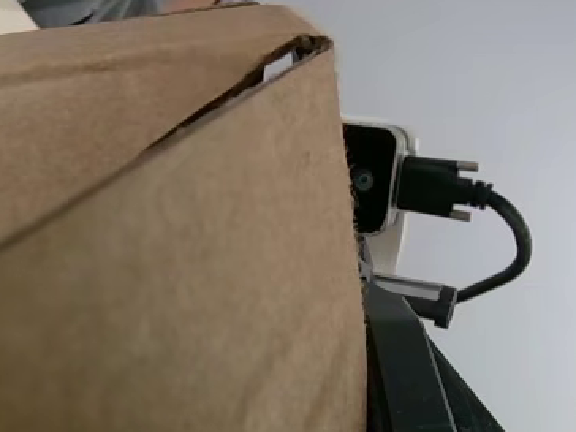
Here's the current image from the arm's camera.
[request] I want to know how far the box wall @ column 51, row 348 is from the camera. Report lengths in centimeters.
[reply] Roughly 4.3 centimeters.
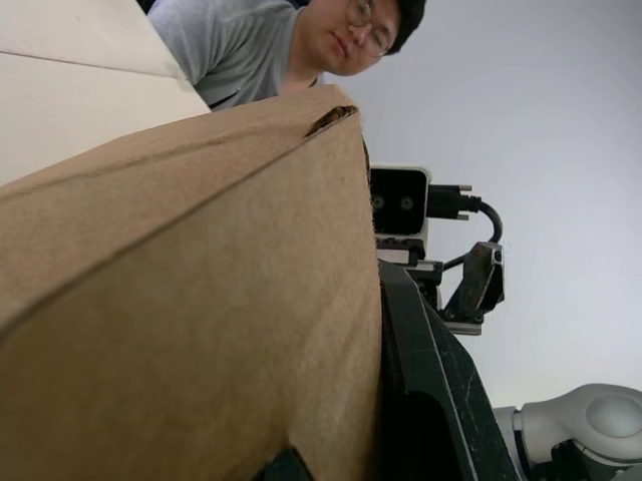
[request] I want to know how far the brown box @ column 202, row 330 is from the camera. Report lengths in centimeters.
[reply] Roughly 4.7 centimeters.
